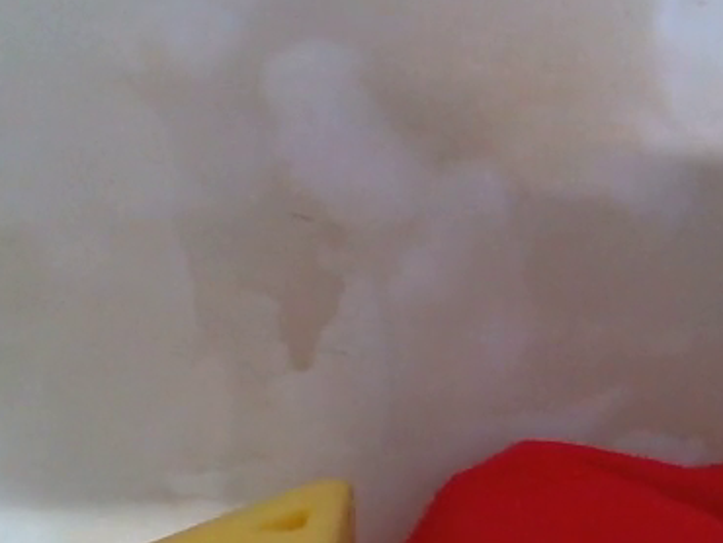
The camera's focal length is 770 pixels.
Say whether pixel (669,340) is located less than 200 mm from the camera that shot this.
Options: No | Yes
Yes
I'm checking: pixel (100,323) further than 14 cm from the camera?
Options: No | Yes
No
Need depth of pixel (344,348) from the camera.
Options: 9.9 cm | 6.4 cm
9.9 cm
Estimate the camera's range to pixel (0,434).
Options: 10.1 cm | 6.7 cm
10.1 cm
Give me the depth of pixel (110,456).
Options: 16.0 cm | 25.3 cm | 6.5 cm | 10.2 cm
10.2 cm
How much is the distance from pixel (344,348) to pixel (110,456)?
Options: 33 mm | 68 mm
33 mm
